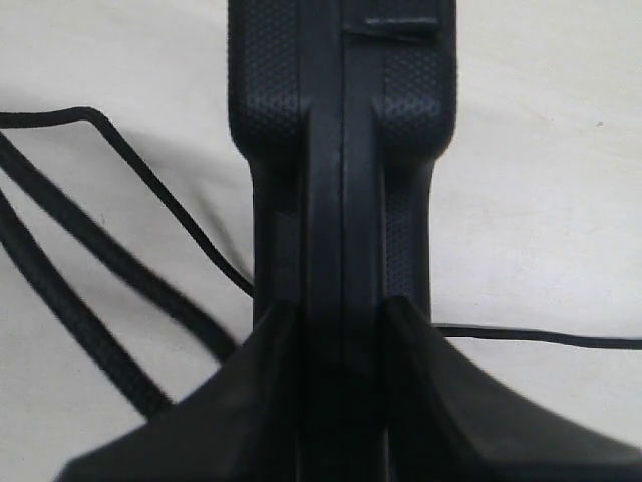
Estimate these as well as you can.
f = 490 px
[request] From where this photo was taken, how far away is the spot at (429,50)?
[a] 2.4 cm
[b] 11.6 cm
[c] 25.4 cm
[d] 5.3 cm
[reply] b
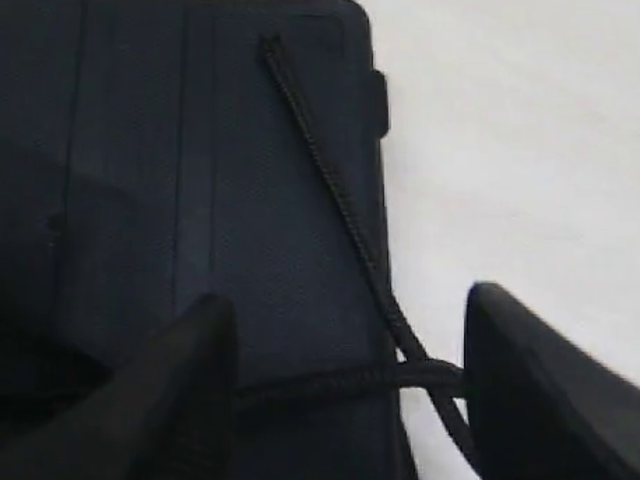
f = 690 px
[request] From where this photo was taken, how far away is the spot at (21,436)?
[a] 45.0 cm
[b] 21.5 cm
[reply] b
